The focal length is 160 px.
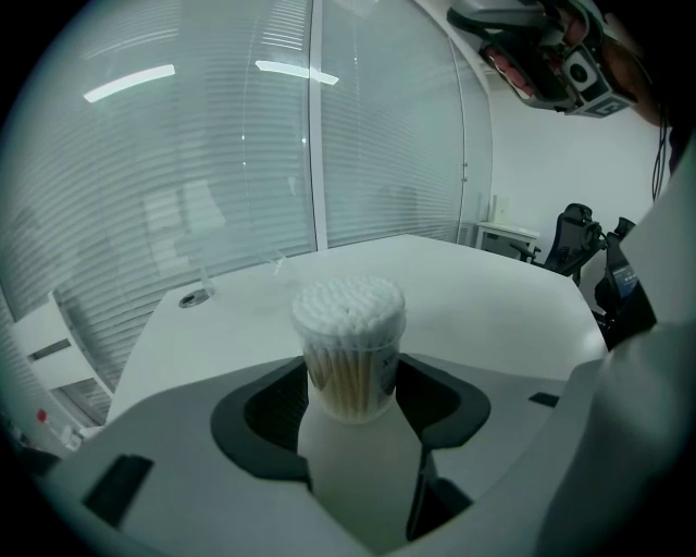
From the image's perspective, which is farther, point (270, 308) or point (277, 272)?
point (277, 272)

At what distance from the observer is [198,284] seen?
0.28 meters

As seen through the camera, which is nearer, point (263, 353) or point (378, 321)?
point (378, 321)

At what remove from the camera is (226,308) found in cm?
20.6

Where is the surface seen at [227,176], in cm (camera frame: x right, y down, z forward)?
(-25.8, -21.6, 27.2)

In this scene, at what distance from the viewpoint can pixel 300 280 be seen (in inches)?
11.03

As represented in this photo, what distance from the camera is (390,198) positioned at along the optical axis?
56.5 centimetres

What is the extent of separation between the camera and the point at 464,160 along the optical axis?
31.88 inches

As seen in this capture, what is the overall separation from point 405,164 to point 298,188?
1.468 ft

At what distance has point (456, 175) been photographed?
2.617ft

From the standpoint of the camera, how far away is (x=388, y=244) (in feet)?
1.59

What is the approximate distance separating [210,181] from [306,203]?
23.0cm

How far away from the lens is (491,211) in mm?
1363

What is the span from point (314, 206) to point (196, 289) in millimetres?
335

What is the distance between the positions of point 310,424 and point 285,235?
395mm

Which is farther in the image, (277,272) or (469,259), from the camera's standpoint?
(469,259)

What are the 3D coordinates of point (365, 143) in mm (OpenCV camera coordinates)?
(56, -427, 434)

